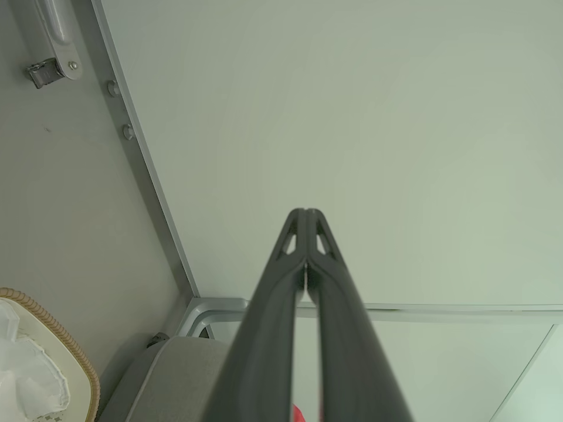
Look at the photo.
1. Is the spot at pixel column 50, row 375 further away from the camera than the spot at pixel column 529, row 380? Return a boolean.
false
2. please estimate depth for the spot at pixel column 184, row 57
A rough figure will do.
From where the picture was taken, the spot at pixel column 184, row 57 is about 0.51 m away.
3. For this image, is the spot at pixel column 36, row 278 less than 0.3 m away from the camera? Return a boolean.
false
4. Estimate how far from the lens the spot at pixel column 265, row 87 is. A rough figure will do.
Looking through the camera, the spot at pixel column 265, row 87 is about 0.53 m away.
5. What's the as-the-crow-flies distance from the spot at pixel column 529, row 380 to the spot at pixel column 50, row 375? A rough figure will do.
As the crow flies, the spot at pixel column 529, row 380 to the spot at pixel column 50, row 375 is 1.38 m.
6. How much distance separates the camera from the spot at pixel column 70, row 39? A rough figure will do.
From the lens, the spot at pixel column 70, row 39 is about 0.43 m away.
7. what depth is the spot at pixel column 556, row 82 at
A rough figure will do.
The distance from the camera to the spot at pixel column 556, row 82 is 0.43 m.
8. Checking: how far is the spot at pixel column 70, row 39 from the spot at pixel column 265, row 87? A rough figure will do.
A string stretched from the spot at pixel column 70, row 39 to the spot at pixel column 265, row 87 would measure 0.31 m.
